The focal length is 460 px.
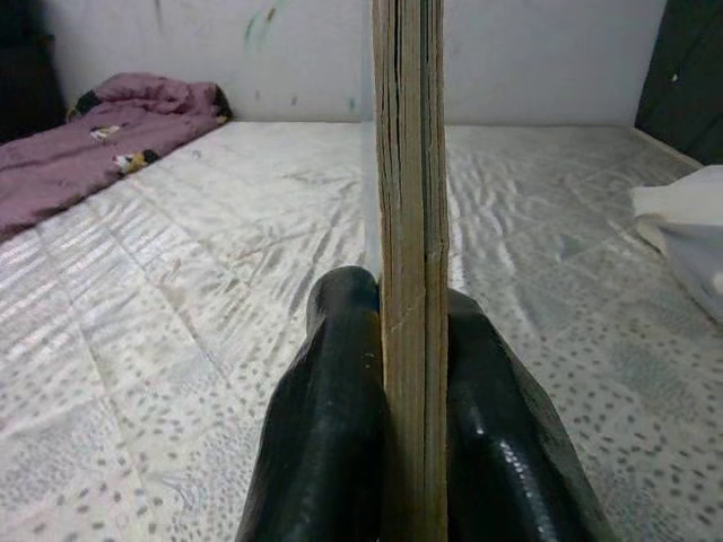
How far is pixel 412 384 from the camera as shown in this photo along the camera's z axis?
6.3 cm

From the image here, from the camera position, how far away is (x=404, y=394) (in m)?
0.063

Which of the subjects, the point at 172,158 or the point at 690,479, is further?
the point at 172,158

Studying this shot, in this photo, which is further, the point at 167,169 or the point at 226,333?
the point at 167,169

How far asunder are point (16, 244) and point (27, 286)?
172 millimetres

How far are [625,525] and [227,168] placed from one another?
99.3 centimetres

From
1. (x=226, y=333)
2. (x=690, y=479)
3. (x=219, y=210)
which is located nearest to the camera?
(x=690, y=479)

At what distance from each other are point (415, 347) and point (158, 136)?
134.3 centimetres

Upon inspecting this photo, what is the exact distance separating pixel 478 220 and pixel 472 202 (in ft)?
0.278

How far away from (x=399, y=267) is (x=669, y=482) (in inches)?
16.19

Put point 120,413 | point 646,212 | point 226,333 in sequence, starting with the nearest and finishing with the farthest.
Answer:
point 120,413 < point 226,333 < point 646,212

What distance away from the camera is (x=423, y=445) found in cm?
6.2

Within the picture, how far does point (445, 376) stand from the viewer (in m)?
0.063

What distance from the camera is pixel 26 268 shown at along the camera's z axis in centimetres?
68.1

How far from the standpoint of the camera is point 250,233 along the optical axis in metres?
0.763

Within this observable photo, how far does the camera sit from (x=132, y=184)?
3.262 ft

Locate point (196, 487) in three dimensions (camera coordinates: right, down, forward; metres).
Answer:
(-0.131, 0.172, 0.359)

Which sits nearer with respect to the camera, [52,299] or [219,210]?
[52,299]

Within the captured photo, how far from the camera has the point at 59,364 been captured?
1.605 ft

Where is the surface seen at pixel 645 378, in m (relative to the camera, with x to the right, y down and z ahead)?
(0.285, 0.111, 0.458)

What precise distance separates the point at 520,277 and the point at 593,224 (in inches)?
10.04

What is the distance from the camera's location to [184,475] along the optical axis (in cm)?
36.9

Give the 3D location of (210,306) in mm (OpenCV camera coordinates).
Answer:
(-190, 48, 574)
